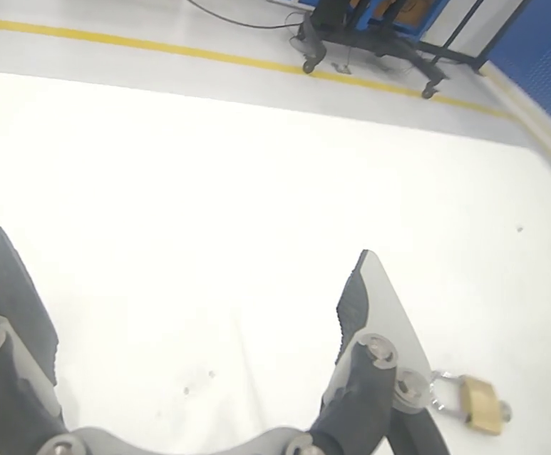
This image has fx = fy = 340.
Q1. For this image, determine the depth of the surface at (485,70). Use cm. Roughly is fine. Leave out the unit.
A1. 339

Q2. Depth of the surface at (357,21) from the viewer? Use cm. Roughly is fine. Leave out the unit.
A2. 254

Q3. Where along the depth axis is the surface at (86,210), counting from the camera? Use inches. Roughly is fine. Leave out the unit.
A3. 11

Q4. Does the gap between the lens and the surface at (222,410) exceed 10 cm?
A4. yes

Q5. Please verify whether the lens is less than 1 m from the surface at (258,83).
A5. no

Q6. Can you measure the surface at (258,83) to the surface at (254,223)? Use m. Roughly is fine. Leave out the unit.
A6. 1.76

